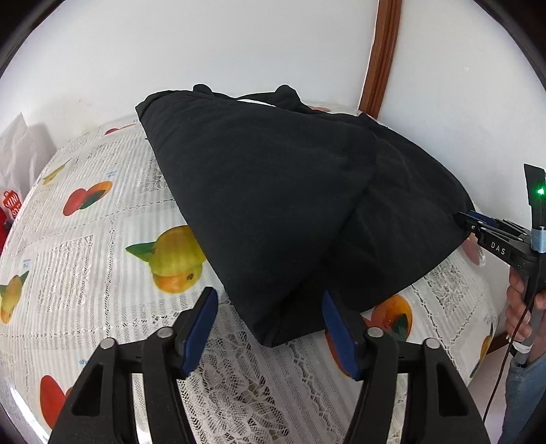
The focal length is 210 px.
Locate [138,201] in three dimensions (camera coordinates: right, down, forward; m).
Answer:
(-0.130, -0.035, 0.178)

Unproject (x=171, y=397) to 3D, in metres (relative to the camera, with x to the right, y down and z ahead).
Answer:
(-0.028, 0.046, 0.042)

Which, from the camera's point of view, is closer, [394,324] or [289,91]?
[394,324]

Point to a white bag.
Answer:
(20, 154)

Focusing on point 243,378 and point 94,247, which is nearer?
point 243,378

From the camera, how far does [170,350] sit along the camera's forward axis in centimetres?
6.5

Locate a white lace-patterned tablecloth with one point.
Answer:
(102,246)

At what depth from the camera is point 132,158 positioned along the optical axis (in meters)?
0.23

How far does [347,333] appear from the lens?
0.07 meters

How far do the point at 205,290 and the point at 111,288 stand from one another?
85mm

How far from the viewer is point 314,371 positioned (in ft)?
0.33

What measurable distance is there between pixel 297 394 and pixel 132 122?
52.2 centimetres

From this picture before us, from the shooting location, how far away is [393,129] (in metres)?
0.56

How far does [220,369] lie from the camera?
0.10 meters

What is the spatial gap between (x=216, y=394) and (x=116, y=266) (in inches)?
4.69

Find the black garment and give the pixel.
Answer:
[280,205]

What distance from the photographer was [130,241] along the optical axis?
0.15m

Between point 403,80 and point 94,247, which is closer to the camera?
point 94,247

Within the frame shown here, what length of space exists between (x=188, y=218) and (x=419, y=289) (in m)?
0.19

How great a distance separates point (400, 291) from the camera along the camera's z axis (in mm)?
136
